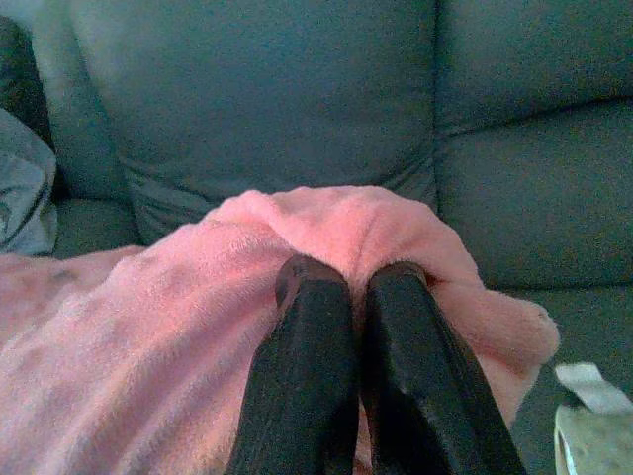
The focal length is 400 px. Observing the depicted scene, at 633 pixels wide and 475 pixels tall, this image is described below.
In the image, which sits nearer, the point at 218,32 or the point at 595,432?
the point at 595,432

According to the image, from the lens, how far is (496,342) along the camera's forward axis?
0.098 metres

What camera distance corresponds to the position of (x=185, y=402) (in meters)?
0.088

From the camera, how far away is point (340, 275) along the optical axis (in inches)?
3.32

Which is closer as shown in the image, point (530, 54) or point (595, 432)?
point (595, 432)

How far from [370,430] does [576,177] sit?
550mm

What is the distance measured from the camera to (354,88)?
1.631 ft

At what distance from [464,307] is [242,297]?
0.056 m

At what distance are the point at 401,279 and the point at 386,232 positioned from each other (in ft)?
0.059

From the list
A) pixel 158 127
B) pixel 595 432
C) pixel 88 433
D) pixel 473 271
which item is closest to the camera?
pixel 88 433

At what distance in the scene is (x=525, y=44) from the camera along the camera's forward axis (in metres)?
0.471

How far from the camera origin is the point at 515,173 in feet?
1.729

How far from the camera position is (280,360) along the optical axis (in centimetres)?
6.3

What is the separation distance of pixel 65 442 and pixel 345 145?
48.2 centimetres

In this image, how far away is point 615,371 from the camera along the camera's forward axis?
0.410m

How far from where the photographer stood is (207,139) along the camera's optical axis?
0.542 metres

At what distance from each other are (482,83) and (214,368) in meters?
0.529

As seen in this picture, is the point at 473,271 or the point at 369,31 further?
the point at 369,31

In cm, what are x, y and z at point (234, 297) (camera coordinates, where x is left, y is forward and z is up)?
(2.2, 10.6, -1.7)

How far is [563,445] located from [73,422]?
1.306 feet

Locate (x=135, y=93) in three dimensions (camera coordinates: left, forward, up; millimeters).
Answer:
(249, 549, 193)

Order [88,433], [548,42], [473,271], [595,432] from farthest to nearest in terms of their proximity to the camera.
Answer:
[548,42] > [595,432] > [473,271] > [88,433]

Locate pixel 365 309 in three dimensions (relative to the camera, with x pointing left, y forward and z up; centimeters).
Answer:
(-1.0, 8.1, -1.6)
